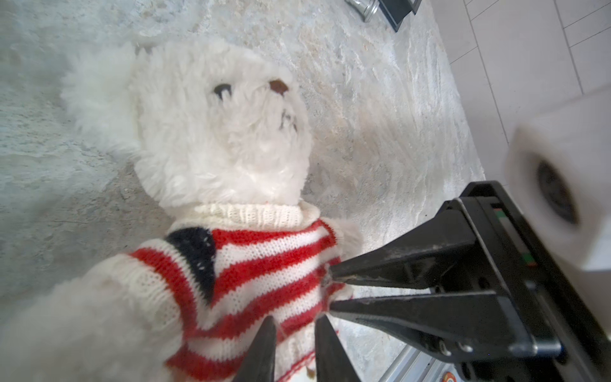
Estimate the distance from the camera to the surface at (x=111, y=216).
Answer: 14.8 cm
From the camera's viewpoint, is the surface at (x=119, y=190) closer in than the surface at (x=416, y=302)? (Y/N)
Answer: N
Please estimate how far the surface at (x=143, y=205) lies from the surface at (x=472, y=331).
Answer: 20.5 cm
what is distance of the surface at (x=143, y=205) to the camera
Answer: 15.9 cm
